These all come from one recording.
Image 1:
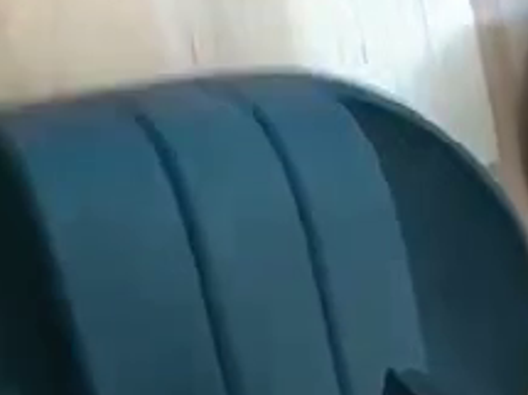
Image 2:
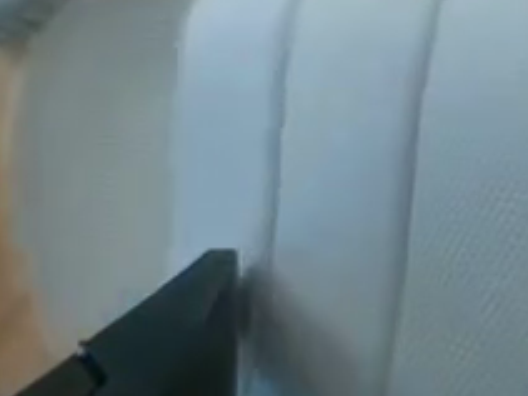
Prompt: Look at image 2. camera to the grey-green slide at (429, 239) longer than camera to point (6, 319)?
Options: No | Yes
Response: No

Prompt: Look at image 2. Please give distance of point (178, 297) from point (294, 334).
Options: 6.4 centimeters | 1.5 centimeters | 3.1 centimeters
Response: 1.5 centimeters

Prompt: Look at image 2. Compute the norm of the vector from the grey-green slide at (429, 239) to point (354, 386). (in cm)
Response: 2.0 centimeters

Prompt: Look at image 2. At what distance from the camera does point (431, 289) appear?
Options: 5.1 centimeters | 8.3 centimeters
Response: 8.3 centimeters

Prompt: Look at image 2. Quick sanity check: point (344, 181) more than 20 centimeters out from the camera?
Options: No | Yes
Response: No

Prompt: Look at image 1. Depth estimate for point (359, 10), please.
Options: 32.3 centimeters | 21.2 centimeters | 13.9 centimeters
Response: 21.2 centimeters

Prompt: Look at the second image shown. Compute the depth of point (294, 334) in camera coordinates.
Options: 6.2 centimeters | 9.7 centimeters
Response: 9.7 centimeters

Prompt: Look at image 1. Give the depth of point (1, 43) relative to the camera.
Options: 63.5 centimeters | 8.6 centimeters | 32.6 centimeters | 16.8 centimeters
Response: 16.8 centimeters

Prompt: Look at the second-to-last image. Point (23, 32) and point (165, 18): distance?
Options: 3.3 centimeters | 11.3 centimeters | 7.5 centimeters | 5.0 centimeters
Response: 3.3 centimeters

